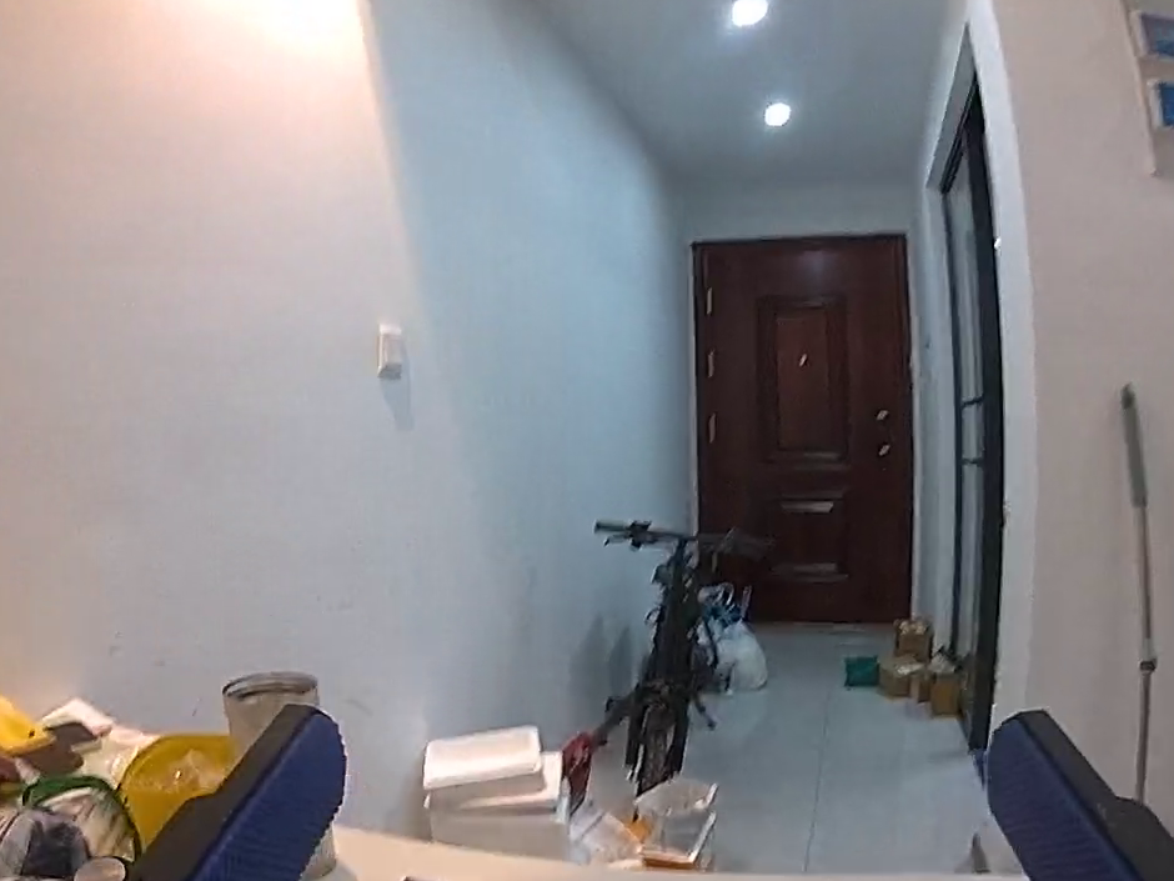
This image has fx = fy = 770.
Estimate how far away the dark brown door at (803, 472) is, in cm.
438.3
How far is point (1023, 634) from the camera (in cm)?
149.2
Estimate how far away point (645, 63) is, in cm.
253.4
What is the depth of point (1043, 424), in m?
1.390
